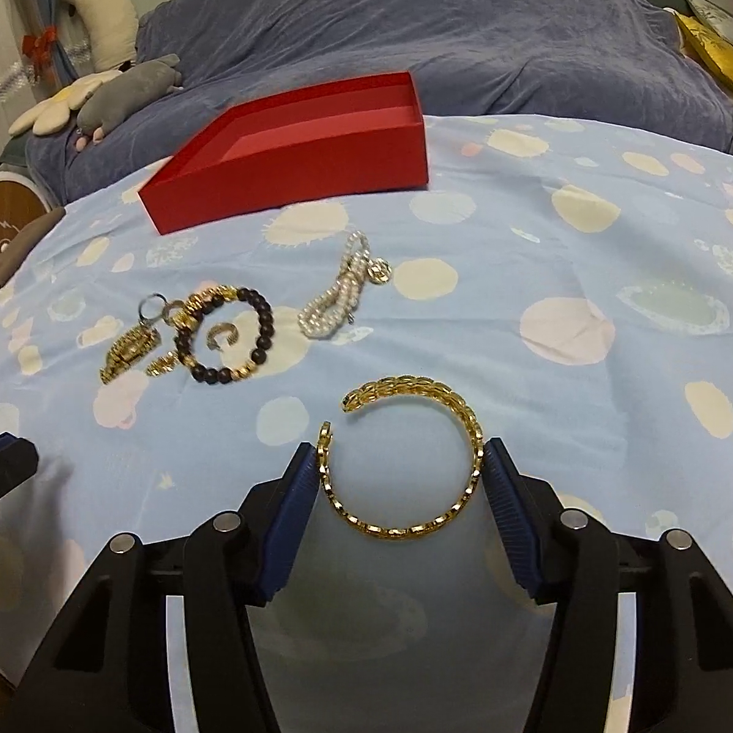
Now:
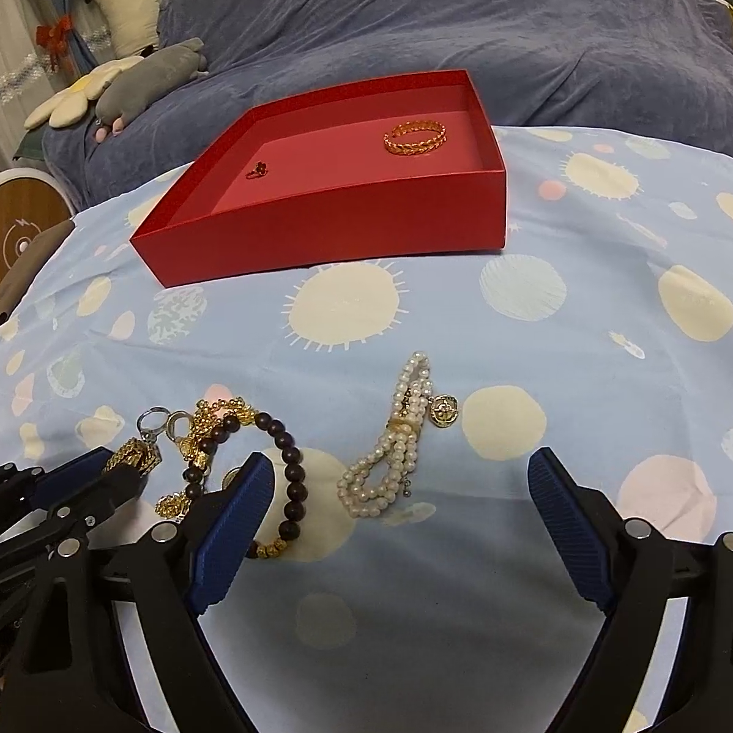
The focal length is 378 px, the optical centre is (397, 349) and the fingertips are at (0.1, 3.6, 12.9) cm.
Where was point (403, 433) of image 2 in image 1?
[347, 279]
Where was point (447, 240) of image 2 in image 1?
[384, 179]
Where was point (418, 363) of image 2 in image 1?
[358, 236]
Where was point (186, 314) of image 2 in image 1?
[180, 246]
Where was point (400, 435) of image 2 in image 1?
[345, 280]
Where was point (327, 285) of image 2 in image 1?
[295, 215]
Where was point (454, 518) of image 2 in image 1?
[387, 334]
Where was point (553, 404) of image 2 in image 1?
[463, 267]
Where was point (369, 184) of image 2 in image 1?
[324, 138]
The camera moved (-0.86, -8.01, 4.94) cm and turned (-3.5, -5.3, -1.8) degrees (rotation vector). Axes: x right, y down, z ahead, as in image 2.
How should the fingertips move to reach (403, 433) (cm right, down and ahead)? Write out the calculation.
Same point in image 1: (347, 279)
Lens distortion: small
Without the rotation = (347, 279) rotated by (3.5, 5.3, 1.8) degrees = (384, 254)
Disparity in y = 254 − 433 = -179 px
Pixels from centre = 254 − 349 = -95 px
Depth = (focal length × move down − pixels from centre × move ahead) / disparity = (378 × (-8.01) − (-95) × 4.94) / (-179) = (-3027.78 − (-469.3)) / (-179) = -2558.48 / (-179) = 14.3 cm
Right of the camera = (x − centre x) × depth / focal length = (403 − 397) × 14.3 / 378 = 0.2 cm
Down from the camera = (y − centre y) × depth / focal length = (433 − 349) × 14.3 / 378 = 3.2 cm
Offset = (right, down, depth) − fingertips = (0.2, 3.2, 14.3) − (0.1, 3.6, 12.9) = (0.1, -0.4, 1.4) cm
Between the fingers? maybe
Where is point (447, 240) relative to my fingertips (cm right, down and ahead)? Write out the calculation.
Same point in image 1: (384, 179)
Lens distortion: too large to triangulate
Depth ≈ 19.9 cm
Right of the camera ≈ 2.7 cm
Down from the camera ≈ -5.9 cm
Offset = (right, down, depth) − fingertips = (2.7, -5.9, 19.9) − (0.1, 3.6, 12.9) = (2.6, -9.5, 7.0) cm
Between the fingers? no
